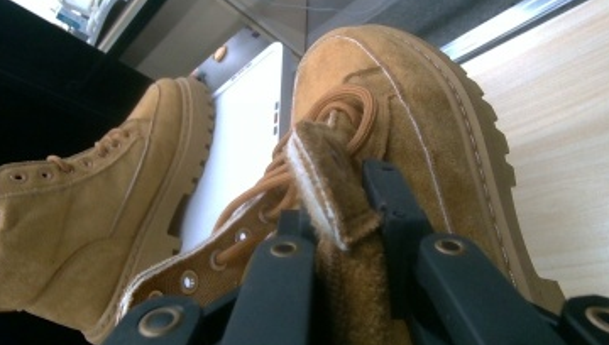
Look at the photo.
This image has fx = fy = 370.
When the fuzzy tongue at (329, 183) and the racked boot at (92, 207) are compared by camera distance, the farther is the racked boot.
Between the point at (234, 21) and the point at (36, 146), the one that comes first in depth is the point at (36, 146).
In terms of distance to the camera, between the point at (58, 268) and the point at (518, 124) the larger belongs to the point at (518, 124).
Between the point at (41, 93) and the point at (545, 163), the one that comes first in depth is the point at (545, 163).
